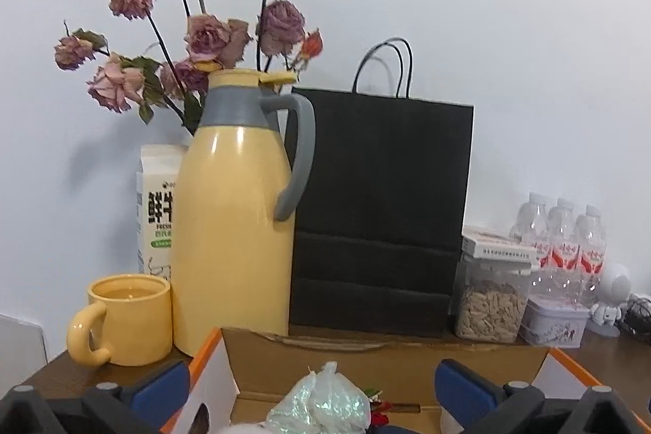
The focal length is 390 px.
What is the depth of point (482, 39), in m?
0.529
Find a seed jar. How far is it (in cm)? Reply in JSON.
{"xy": [491, 305], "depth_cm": 50.0}
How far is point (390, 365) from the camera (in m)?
0.334
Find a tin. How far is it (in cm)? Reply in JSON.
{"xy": [555, 326], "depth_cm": 49.1}
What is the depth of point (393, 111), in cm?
47.9
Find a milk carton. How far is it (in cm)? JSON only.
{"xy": [156, 212], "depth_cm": 45.6}
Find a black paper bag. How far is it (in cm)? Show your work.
Position in the image: (378, 217)
Edges: (368, 332), (386, 96)
Size in pixels = sqrt((386 - 368)^2 + (332 - 96)^2) = 237 px
Physical size ≈ 32.7 cm
Distance from the camera = focal length * physical size / size in pixels = 390 * 32.7 / 237 = 53.8 cm
